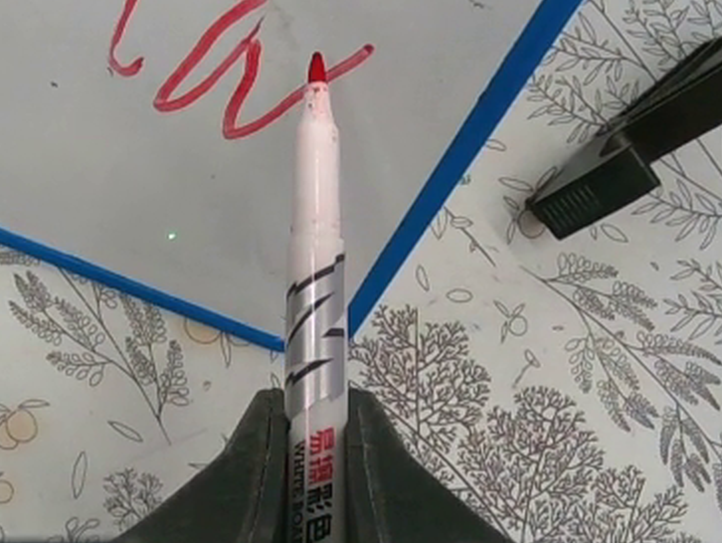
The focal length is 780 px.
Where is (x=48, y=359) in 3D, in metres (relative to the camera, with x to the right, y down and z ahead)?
(-0.089, 0.025, 0.218)

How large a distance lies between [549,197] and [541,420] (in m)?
0.069

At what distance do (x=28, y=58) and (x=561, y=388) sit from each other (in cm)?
16.9

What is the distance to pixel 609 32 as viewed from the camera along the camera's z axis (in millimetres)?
233

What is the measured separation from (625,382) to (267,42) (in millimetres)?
151

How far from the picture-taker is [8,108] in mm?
177

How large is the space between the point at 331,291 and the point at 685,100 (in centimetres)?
12.9

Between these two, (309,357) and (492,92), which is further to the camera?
(492,92)

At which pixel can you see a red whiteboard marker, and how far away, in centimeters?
(317, 341), 12.1 centimeters

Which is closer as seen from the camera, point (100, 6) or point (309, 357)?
point (309, 357)

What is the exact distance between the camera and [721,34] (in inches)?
9.33

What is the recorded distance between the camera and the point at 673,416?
24.0 cm

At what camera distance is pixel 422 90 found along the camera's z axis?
0.508 ft

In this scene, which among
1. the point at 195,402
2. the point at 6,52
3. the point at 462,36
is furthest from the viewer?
the point at 195,402

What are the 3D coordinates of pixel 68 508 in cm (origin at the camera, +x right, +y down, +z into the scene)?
(-8.5, 6.9, 22.1)

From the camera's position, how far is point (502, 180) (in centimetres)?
23.1

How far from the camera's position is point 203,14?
0.499ft

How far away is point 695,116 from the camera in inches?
8.14
